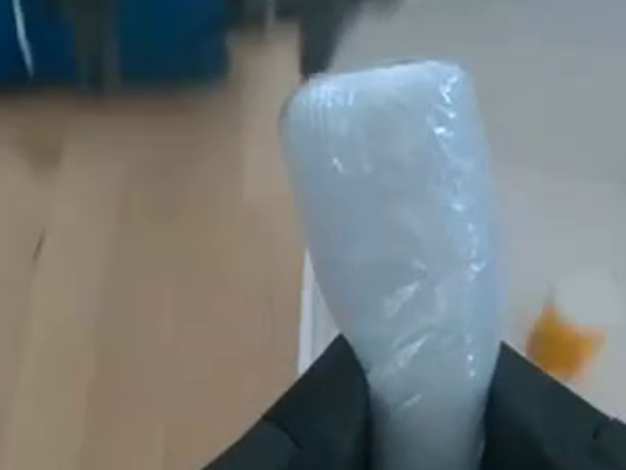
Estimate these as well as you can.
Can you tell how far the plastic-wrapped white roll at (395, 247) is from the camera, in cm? 8.9 cm
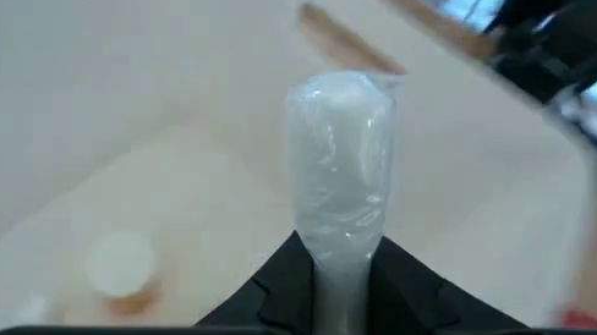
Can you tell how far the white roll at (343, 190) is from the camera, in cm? 8.7 cm
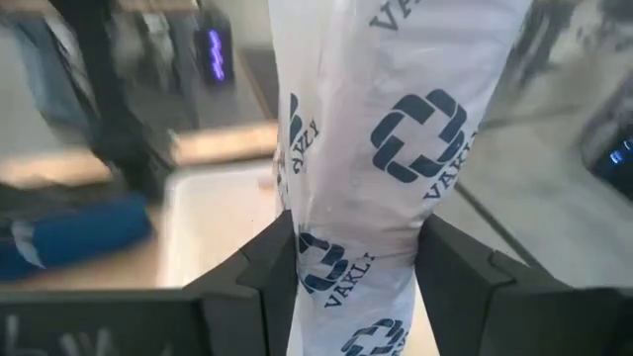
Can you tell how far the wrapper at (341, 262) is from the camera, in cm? 8.8 cm
